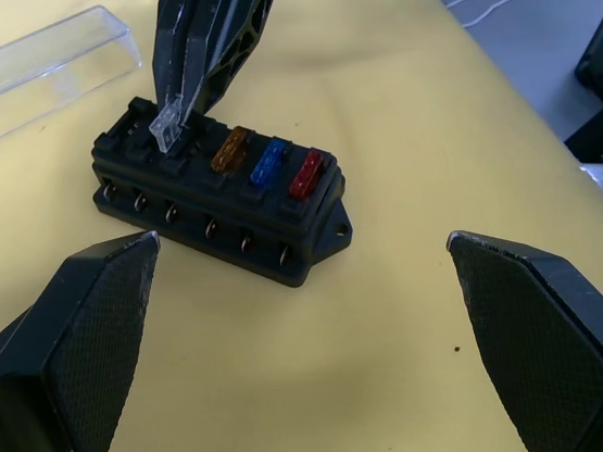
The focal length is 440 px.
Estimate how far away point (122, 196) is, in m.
0.18
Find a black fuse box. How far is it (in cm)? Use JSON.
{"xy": [272, 234], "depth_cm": 15.1}
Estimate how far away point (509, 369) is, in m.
0.08
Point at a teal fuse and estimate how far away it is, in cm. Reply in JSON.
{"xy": [267, 166], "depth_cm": 15.2}
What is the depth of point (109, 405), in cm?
7.3
